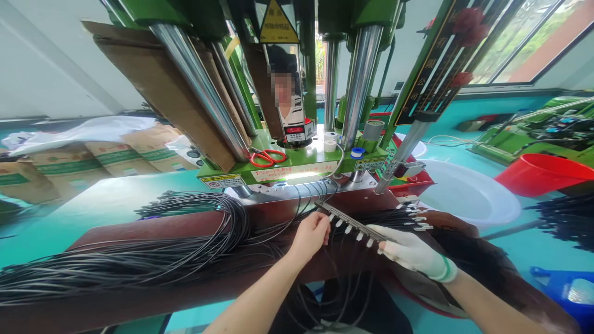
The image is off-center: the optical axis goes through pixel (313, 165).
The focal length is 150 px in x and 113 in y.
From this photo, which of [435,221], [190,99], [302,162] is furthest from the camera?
[435,221]

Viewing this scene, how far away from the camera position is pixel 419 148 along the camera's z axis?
1.130 m

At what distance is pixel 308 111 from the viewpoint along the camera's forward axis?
0.347 metres

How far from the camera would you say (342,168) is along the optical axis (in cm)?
36.8

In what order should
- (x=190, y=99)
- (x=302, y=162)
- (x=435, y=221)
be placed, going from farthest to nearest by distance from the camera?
(x=435, y=221) > (x=302, y=162) > (x=190, y=99)

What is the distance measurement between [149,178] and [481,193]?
1.728 meters

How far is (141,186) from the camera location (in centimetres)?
58.7

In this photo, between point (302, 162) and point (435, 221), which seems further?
point (435, 221)

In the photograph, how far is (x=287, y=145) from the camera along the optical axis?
1.403 ft

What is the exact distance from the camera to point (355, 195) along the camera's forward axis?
432mm

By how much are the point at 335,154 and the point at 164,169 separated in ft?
6.136

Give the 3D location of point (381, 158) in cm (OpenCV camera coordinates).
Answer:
(17.2, -2.2, 36.9)

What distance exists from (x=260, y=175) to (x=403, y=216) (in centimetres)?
37.2

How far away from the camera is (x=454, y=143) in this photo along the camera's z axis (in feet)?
6.892

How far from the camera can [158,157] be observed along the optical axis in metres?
1.382

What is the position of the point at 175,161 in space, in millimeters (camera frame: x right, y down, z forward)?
(-1318, -35, 1387)

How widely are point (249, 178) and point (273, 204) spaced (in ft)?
0.466

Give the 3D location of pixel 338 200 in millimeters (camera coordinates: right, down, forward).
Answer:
(69, 133, 410)

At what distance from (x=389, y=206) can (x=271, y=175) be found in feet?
1.072

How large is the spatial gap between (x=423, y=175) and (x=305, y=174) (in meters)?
0.471

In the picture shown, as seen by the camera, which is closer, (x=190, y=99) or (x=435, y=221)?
(x=190, y=99)

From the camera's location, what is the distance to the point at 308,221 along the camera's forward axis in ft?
0.910
